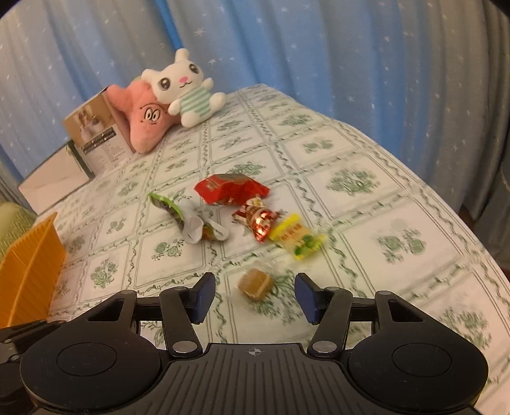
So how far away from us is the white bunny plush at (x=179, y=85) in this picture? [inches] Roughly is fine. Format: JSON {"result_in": 17}
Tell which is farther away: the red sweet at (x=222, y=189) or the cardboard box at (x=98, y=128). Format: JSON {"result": "cardboard box"}
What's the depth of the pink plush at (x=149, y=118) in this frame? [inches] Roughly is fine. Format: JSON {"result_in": 18}
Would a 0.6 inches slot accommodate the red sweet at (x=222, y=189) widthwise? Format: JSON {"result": false}
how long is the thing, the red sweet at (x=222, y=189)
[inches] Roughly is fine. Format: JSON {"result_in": 3}
